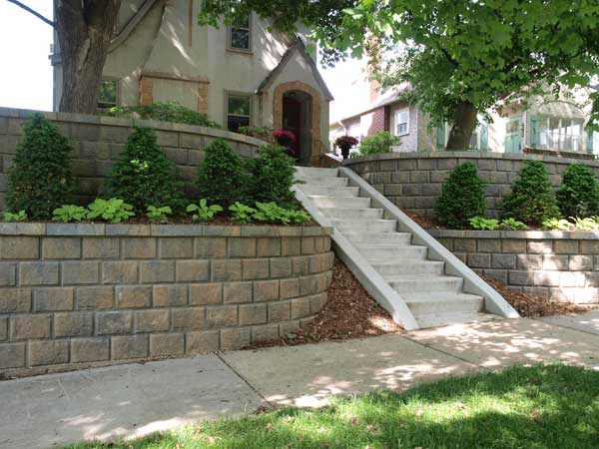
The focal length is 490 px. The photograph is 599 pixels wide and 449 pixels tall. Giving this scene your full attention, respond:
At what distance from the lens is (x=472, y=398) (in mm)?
3635

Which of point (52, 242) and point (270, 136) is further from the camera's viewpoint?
point (270, 136)

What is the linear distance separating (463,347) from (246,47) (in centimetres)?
1193

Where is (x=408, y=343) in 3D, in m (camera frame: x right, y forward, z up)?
(1.19, 5.38, -1.30)

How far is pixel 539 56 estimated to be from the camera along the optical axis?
1127 cm

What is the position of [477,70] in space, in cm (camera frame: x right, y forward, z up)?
(221, 614, 192)

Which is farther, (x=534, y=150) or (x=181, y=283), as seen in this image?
(x=534, y=150)

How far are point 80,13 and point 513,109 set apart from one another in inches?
579

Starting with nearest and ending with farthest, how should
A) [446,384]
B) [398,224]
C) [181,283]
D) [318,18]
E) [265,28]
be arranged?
[446,384]
[181,283]
[398,224]
[318,18]
[265,28]

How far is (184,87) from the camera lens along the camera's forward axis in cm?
1326

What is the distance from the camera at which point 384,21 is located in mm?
4715

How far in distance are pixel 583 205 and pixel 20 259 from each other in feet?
28.5

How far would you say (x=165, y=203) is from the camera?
5.39 metres

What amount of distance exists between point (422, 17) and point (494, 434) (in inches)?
156

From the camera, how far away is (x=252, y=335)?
532 centimetres

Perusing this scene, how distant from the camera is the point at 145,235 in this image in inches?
190

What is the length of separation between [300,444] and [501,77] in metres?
5.11

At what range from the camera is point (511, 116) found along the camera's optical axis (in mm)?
23516

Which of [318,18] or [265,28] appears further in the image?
[265,28]

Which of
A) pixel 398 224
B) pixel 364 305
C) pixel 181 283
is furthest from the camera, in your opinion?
pixel 398 224

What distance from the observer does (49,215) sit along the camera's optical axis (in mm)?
4906

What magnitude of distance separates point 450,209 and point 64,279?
6.18 m

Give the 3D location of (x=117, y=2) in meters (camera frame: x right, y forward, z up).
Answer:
(-2.69, 7.29, 3.28)
